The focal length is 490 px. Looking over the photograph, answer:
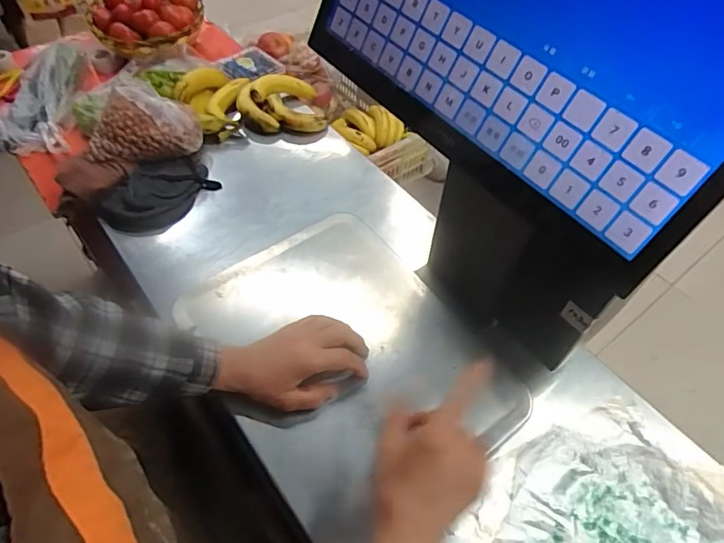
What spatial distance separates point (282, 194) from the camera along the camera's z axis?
0.889m

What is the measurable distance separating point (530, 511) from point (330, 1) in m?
0.595

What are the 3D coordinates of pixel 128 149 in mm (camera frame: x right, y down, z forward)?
(-395, -206, 834)

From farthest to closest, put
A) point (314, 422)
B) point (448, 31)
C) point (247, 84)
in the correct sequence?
point (247, 84) > point (314, 422) > point (448, 31)

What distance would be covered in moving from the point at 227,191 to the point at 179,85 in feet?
0.874

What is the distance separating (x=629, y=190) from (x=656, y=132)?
38 mm

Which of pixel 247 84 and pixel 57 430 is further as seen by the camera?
pixel 247 84

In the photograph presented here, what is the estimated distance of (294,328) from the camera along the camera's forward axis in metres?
0.583

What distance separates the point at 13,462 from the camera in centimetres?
27.8

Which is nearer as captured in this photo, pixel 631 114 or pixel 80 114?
pixel 631 114

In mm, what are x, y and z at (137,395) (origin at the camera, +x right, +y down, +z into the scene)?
(-231, 128, 509)

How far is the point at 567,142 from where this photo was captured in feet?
1.126

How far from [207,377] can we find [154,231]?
1.274ft

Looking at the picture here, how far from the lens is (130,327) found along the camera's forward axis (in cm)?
48.8

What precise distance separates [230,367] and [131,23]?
0.967 meters

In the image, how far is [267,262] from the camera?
697 mm

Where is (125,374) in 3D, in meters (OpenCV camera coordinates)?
(-0.230, 0.100, 0.479)

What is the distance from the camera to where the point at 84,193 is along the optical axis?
0.817 m

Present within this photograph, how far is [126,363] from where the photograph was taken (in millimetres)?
481

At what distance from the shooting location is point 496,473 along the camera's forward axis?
603mm

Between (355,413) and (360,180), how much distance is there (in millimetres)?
476

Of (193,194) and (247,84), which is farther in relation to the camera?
(247,84)

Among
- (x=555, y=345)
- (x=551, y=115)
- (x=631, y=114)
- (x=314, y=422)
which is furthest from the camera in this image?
(x=555, y=345)
